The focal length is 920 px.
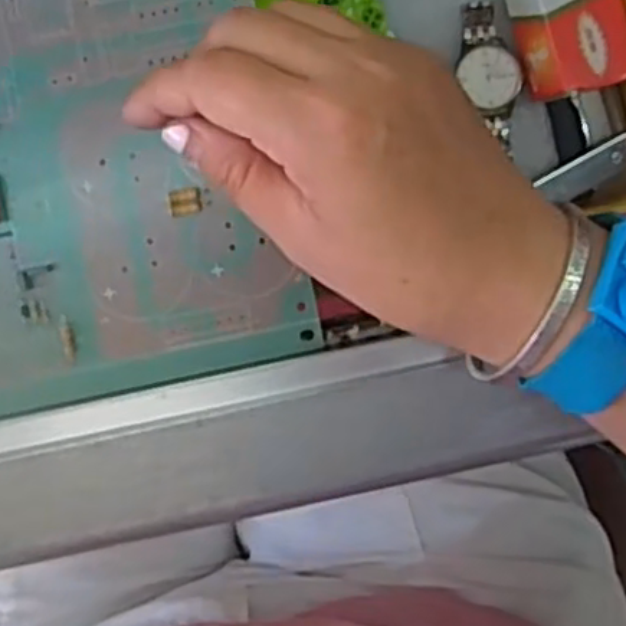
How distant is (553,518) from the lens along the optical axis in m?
0.493

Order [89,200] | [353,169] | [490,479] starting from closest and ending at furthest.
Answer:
1. [353,169]
2. [89,200]
3. [490,479]

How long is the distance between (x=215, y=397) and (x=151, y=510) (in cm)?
4.1

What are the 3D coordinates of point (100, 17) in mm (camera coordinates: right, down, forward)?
(-72, -99, 297)

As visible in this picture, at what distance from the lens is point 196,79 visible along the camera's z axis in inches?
9.45

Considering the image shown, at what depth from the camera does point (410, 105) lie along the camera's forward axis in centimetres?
23.5

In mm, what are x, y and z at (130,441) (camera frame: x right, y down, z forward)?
(-59, 40, 307)

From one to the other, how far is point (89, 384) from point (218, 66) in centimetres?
12.7

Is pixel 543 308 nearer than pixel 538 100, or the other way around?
pixel 543 308

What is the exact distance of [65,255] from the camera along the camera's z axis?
1.011ft

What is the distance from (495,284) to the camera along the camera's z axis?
0.805 ft

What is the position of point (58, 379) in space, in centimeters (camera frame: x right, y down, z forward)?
(-8.5, 2.1, 31.4)

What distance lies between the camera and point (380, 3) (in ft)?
1.220

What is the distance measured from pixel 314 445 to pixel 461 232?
10.3cm

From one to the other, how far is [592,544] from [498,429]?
9.51 inches

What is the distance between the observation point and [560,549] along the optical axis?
1.633 feet

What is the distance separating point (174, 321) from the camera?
31.5 cm

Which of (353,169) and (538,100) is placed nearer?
(353,169)

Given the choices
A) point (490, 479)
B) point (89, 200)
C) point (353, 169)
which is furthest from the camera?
point (490, 479)

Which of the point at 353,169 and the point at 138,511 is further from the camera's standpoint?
the point at 138,511

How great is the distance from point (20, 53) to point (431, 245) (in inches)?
6.24

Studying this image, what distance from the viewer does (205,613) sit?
0.431 m

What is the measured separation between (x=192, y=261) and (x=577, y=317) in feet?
0.425
